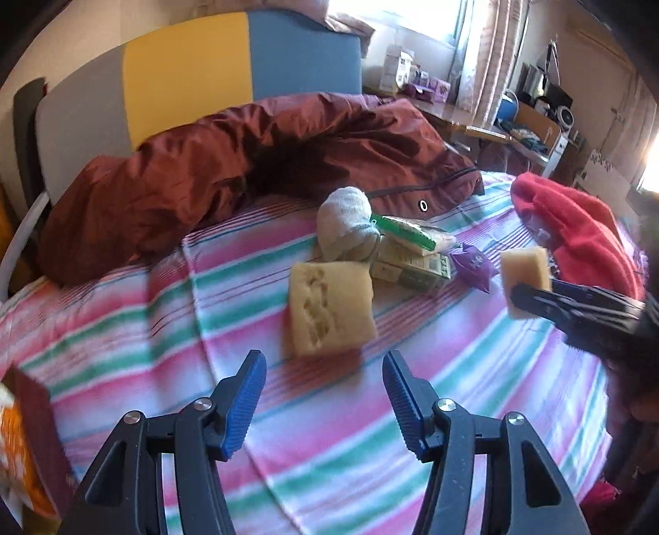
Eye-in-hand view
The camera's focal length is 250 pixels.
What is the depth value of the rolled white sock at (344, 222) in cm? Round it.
20 centimeters

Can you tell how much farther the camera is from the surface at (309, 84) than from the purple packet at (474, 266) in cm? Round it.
37 centimeters

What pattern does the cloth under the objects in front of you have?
It has multicoloured stripes, including pink, green and white.

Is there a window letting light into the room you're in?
Yes, bright light is coming in through a window at the back.

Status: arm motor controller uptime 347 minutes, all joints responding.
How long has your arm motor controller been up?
It has been up for 347 minutes.

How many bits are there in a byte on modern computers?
There are eight bits in a byte.

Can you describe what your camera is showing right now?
I see a striped cloth surface with a sponge-like block, a rolled white sock, a small box and packets on it, with brown and red fabric around them and gripper jaws in front.

